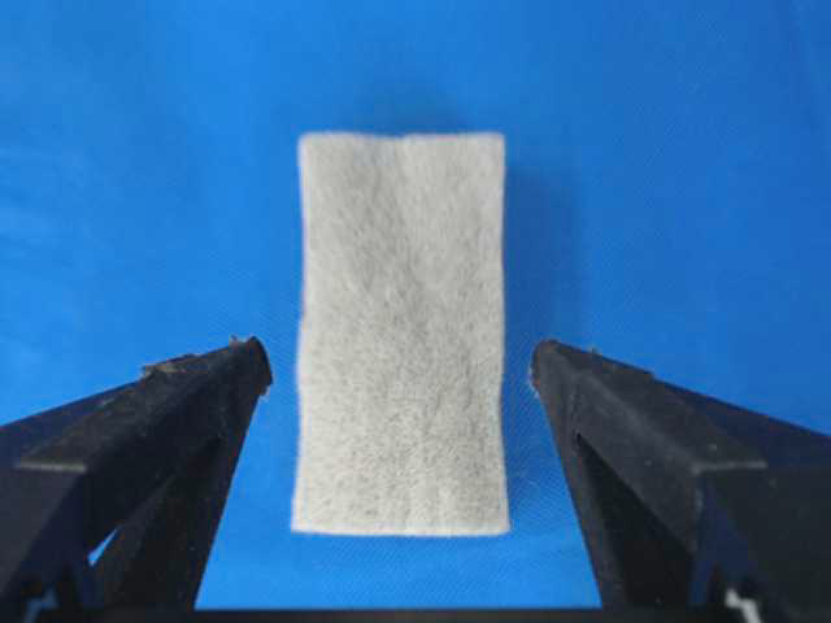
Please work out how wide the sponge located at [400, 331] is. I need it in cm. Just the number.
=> 5.8
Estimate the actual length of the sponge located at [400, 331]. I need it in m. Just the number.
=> 0.114
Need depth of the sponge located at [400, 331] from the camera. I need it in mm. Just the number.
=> 238
